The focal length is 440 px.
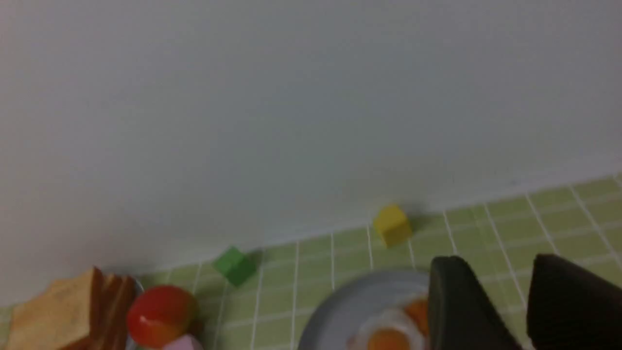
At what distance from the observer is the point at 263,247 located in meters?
0.601

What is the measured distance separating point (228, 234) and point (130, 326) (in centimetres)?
16.5

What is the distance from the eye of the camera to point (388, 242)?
0.527 meters

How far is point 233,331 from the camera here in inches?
20.36

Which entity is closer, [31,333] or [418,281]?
[418,281]

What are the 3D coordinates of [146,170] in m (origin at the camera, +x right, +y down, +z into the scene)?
(-0.204, -0.015, 0.517)

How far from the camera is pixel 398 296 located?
0.469 metres

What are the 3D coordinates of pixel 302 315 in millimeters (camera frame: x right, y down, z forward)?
(-21, 150, 501)

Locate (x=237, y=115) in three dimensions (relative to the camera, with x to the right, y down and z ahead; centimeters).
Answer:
(-8.8, -7.1, 46.5)

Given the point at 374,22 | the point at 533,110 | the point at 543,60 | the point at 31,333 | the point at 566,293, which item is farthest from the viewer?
the point at 31,333

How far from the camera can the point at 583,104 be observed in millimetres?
459

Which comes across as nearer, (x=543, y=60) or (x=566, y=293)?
(x=566, y=293)

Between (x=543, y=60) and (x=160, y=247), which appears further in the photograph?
(x=160, y=247)

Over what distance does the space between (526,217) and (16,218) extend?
62.8 cm

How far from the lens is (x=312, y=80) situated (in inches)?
17.17

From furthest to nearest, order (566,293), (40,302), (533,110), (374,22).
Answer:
(40,302) → (533,110) → (374,22) → (566,293)

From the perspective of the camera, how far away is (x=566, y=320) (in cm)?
9.4

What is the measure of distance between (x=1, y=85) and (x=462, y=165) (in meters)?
0.498

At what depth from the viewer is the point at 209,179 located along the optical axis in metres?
0.528

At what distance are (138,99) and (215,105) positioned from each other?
0.255 ft

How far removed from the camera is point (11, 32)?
40.8cm

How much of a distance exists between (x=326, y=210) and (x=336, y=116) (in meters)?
0.148

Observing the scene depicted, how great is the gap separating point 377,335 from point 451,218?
17.9 centimetres
